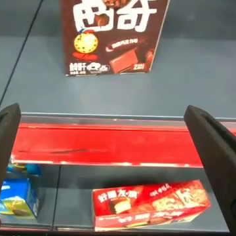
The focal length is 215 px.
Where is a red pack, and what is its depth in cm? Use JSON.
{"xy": [152, 206], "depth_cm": 44.5}
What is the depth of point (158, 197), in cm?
45.6
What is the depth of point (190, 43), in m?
0.282
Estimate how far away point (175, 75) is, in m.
0.243
